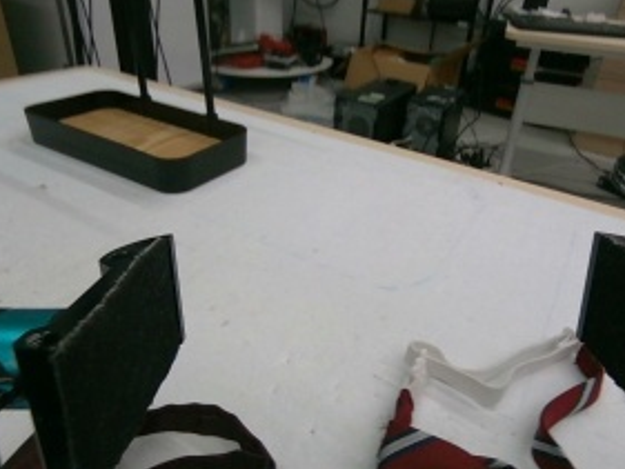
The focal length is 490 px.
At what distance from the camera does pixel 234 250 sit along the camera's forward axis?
320 mm

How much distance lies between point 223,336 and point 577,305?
0.21m

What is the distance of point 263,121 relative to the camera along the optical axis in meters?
0.54

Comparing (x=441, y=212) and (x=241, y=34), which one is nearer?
(x=441, y=212)

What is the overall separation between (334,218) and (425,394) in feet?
0.55

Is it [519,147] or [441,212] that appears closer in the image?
[441,212]

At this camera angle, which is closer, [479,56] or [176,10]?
[176,10]

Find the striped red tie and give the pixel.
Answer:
(479, 467)

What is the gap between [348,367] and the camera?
0.23m

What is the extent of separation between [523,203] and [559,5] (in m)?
2.83

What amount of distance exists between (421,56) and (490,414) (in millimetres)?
2825

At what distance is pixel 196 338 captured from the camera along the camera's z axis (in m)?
0.25

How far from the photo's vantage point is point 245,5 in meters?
3.06

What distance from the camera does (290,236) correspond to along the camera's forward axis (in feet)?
1.10

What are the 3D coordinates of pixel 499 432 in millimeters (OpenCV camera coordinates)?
(81, 86, 206)

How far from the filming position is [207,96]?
446 millimetres

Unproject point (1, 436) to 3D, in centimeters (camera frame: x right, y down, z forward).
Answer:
(-12.4, 8.1, 19.6)

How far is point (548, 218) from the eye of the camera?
374 millimetres
